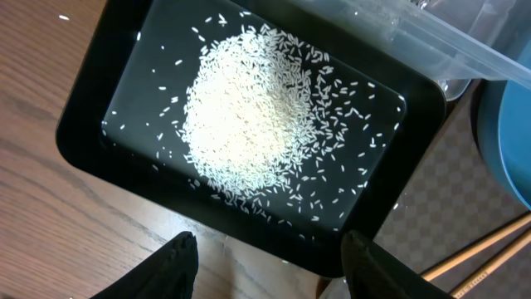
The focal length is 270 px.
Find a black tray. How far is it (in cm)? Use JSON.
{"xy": [114, 156], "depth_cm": 24.9}
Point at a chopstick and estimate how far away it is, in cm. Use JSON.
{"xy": [509, 231], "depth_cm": 27.8}
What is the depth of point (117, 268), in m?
0.273
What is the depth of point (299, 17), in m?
0.213
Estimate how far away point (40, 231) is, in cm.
26.3
